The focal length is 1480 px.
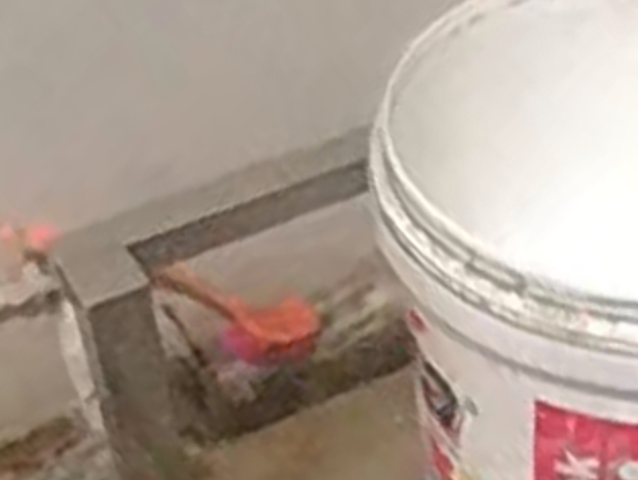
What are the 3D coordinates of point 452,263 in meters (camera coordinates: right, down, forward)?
(0.064, 0.011, 0.708)

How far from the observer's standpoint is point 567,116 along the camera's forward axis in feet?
2.90

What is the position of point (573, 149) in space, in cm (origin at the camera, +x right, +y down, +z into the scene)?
(15.3, -5.5, 88.8)

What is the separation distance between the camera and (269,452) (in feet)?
3.42

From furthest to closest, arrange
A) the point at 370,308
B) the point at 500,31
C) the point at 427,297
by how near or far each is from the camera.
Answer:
1. the point at 370,308
2. the point at 500,31
3. the point at 427,297

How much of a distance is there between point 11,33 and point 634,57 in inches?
23.26

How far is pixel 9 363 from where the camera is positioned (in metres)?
1.35

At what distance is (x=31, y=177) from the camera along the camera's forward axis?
1288 millimetres

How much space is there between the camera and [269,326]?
1.47 m

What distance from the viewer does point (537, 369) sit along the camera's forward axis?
28.47 inches

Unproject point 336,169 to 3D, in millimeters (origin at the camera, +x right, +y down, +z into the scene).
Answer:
(11, -44, 935)

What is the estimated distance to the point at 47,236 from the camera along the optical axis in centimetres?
129.0

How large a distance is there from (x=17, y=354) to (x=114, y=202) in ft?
0.53

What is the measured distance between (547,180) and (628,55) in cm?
8.7

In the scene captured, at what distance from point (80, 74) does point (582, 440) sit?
27.90 inches

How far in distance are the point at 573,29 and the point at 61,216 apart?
58.8 cm

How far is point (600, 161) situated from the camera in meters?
0.89

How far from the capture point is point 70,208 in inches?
51.82

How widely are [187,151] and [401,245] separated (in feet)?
2.25

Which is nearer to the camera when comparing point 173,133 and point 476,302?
point 476,302

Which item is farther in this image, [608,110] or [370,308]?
[370,308]

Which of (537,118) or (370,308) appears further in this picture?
(370,308)

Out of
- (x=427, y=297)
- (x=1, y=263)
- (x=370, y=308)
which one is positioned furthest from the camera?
(x=370, y=308)
